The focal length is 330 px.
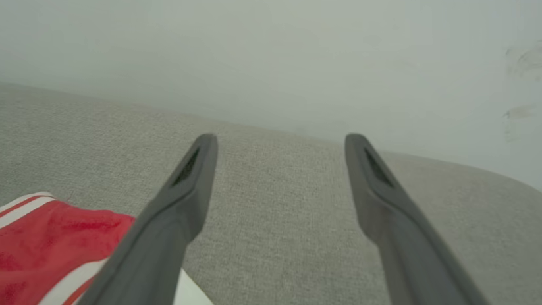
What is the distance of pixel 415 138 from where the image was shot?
57.2cm

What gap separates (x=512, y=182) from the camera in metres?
0.400

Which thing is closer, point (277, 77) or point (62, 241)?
point (62, 241)

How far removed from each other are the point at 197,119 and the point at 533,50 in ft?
1.677

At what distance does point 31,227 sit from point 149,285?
0.622ft

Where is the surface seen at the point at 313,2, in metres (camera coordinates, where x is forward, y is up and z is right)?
(0.481, 0.232, 0.065)

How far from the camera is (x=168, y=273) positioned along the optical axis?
0.075 meters

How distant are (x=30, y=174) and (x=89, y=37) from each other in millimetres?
401

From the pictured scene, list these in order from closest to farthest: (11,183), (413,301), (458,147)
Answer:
(413,301) → (11,183) → (458,147)

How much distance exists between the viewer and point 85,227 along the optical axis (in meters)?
0.221

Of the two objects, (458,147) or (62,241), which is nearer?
(62,241)

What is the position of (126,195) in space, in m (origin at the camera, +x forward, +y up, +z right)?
(0.265, -0.034, -0.116)

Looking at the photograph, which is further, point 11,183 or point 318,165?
point 318,165

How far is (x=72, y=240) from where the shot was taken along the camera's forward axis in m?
0.213

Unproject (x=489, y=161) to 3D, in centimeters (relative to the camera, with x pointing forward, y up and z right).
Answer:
(57.3, -1.7, 39.6)

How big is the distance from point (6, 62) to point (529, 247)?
2.903ft

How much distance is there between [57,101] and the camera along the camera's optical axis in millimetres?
401

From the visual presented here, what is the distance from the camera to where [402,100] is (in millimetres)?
540

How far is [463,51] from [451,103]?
3.44 inches

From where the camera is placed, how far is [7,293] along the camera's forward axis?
0.527ft

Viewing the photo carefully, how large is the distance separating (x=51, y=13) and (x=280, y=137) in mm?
499

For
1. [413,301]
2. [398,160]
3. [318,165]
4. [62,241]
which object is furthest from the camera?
[398,160]

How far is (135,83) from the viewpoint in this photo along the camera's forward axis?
607mm
